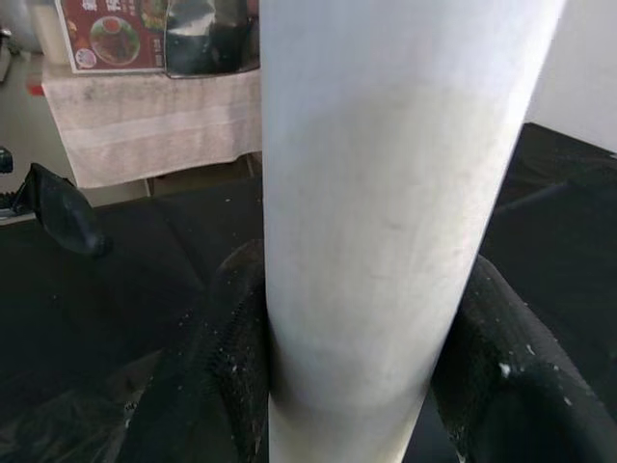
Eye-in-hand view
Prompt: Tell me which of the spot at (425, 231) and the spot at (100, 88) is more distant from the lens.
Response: the spot at (100, 88)

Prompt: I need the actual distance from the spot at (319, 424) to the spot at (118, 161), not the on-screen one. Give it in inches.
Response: 35 inches

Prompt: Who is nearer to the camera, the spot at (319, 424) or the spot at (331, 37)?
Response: the spot at (331, 37)

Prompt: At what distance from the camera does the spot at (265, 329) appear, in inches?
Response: 3 inches

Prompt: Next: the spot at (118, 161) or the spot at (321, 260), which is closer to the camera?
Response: the spot at (321, 260)

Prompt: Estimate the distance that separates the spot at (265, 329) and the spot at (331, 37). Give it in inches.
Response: 2 inches

